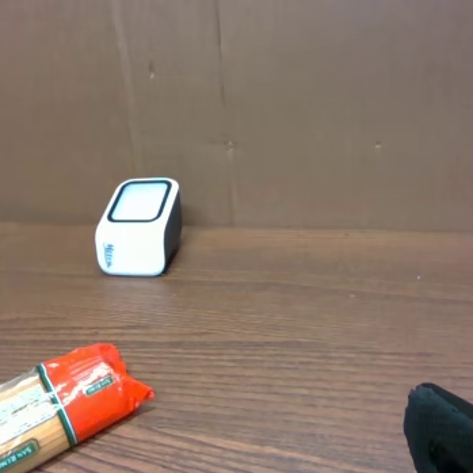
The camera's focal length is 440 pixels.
I need to move sideways to line up with the spaghetti bag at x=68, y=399, and the move is 9 cm left.
Along the gripper's pointing direction, the spaghetti bag lies ahead of the fingertips by 17 cm.
